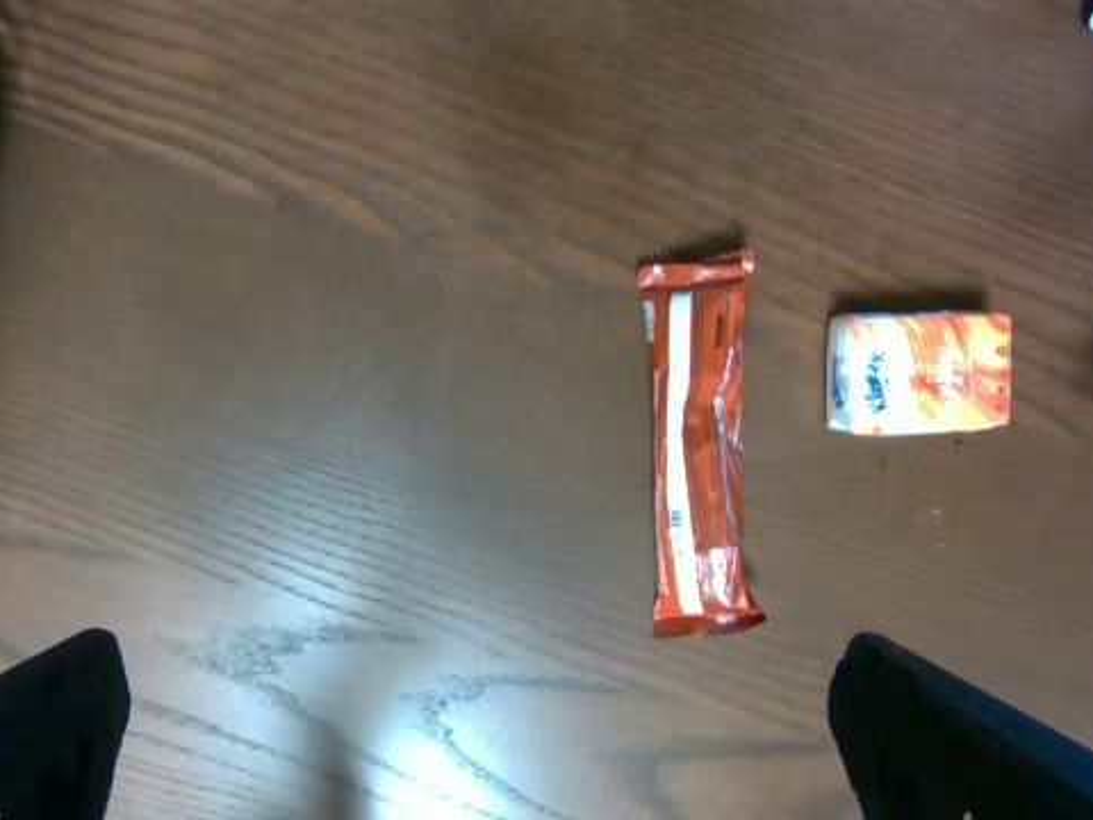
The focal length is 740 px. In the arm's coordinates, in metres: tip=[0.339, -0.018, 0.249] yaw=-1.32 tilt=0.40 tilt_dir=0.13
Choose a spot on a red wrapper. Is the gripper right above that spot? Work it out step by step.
Red wrapper: pixel (695, 292)
Going straight down, the gripper lands at: (446, 447)
Offset right in the picture ~ 0.115 m
Offset up in the picture ~ 0.074 m
Picture right, in the arm's axes = (cos(yaw), sin(yaw)) = (cos(-1.32), sin(-1.32)) = (0.248, -0.969)
Picture up, in the arm's axes = (-sin(yaw), cos(yaw)) = (0.969, 0.248)
Move = offset right * picture right + offset up * picture up = 0.115 * (0.248, -0.969) + 0.074 * (0.969, 0.248) = (0.100, -0.093) m
Target = tip + move = (0.339, -0.018) + (0.100, -0.093) = (0.439, -0.111) m
Length of the move = sqrt(0.100**2 + (-0.093)**2) = 0.137 m
Lined up (within 0.02 m)? 0.137 >= 0.02, so no
